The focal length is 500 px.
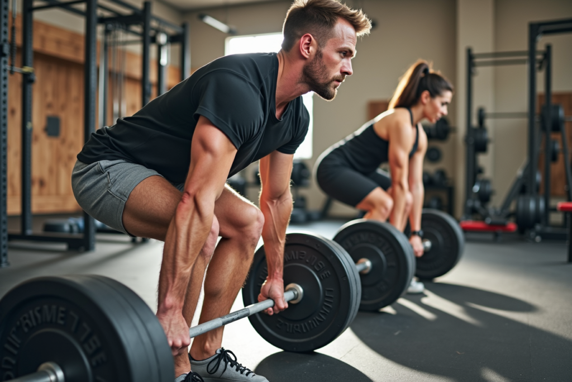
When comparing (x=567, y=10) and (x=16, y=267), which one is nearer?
(x=16, y=267)

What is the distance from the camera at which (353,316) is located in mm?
1607

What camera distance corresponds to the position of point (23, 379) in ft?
2.78

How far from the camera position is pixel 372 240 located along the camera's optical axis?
7.07 ft

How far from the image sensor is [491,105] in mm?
7000

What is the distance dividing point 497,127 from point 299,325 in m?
6.31

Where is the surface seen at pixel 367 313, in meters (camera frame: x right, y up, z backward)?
(0.35, -0.53, -2.18)

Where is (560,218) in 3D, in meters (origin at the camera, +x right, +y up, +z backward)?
(3.78, -0.38, -6.94)

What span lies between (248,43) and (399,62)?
2.60 meters

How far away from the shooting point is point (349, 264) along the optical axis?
64.2 inches

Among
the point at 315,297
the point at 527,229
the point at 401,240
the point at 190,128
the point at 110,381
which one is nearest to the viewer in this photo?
the point at 110,381

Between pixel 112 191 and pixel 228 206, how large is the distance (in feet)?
0.97

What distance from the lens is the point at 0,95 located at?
115 inches

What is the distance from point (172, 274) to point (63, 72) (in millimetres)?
6878

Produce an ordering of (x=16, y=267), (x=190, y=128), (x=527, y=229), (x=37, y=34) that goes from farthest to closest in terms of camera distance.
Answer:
(x=37, y=34) → (x=527, y=229) → (x=16, y=267) → (x=190, y=128)

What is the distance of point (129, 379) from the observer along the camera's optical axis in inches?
32.8

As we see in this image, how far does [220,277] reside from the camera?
1.35 m

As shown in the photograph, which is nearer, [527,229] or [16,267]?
[16,267]

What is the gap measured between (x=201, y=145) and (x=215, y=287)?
1.48 ft

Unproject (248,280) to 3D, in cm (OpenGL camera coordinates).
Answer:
(-13, -31, -175)

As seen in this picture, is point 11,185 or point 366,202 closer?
point 366,202

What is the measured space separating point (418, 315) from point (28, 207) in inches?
123

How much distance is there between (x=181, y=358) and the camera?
1.19 meters
